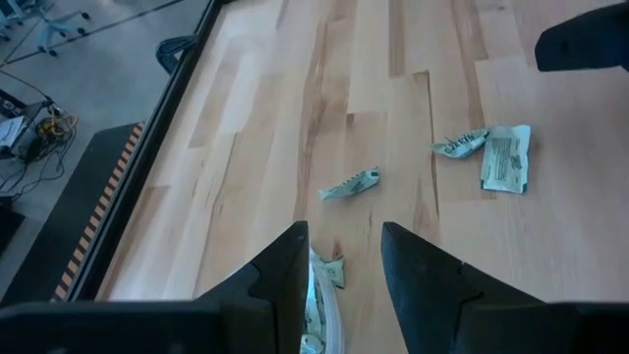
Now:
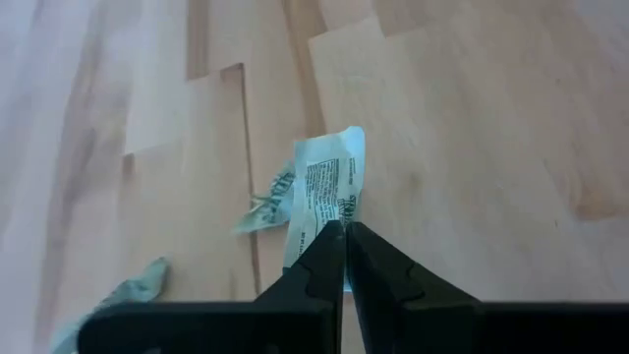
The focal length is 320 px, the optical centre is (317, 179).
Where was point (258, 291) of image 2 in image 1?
[436, 188]
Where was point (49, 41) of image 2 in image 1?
[289, 44]
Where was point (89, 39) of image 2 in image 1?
[317, 46]
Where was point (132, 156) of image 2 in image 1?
[352, 115]
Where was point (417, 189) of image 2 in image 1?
[539, 149]
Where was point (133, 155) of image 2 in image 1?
[353, 114]
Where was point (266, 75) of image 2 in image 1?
[444, 79]
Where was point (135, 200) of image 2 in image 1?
[356, 137]
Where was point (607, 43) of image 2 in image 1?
out of view
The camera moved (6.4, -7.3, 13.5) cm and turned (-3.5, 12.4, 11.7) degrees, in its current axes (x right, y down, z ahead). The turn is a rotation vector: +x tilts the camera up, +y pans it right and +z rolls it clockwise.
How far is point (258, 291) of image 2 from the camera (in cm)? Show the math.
In image 1: (436, 188)
Lens distortion: small
Corrected for the turn = (436, 188) rotated by (3.5, -12.4, -11.7) degrees = (360, 152)
Shift in y = 152 - 291 = -139 px
Pixels from centre = 152 - 179 = -27 px
Depth = (focal length * move down - pixels from centre * move ahead) / shift = (320 * (-7.3) - (-27) * 13.5) / (-139) = (-2336 - (-364.5)) / (-139) = -1971.5 / (-139) = 14.2 cm
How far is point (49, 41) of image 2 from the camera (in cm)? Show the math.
In image 1: (289, 44)
Lens distortion: small
Corrected for the turn = (289, 44) rotated by (3.5, -12.4, -11.7) degrees = (183, 29)
Shift in x = 183 - 49 = 134 px
Pixels from centre = 183 - 317 = -134 px
Depth = (focal length * move right - pixels from centre * move ahead) / shift = (320 * 6.4 - (-134) * 13.5) / 134 = (2048 - (-1809)) / 134 = 3857 / 134 = 28.8 cm
